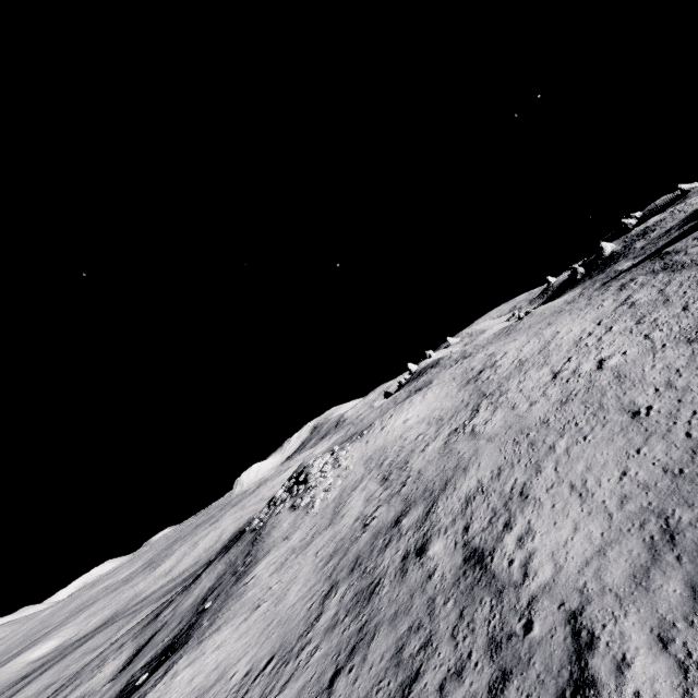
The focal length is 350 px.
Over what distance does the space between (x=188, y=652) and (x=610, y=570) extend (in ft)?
77.8

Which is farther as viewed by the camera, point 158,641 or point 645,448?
point 158,641

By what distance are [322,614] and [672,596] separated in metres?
14.0

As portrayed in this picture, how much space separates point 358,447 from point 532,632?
1093 inches

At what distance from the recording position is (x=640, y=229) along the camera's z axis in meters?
72.6

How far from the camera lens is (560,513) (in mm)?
13117

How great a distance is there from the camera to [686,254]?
1190 inches

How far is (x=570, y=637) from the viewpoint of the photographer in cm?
887

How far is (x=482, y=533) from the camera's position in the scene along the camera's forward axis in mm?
14758

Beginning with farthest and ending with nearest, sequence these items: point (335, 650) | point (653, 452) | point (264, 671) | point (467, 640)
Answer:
point (264, 671), point (335, 650), point (653, 452), point (467, 640)

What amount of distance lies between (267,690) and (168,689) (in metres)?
8.66

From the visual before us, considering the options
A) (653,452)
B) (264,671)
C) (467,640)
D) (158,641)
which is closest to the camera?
(467,640)

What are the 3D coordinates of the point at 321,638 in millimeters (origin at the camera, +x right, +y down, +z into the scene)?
(-1203, 12523, 15094)

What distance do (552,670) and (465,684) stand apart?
2429mm

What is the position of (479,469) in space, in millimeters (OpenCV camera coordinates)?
(7346, 6793, 19672)

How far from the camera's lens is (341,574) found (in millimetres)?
18828

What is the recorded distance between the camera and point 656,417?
14.6 meters

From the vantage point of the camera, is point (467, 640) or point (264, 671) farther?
point (264, 671)

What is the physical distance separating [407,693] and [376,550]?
8.53 meters

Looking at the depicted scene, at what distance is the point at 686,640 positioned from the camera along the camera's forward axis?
24.2 feet

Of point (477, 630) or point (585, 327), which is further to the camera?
point (585, 327)

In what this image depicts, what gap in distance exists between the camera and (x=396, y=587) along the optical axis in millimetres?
15094

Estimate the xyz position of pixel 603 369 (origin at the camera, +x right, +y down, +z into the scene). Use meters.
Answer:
(15.36, 1.22, 21.05)
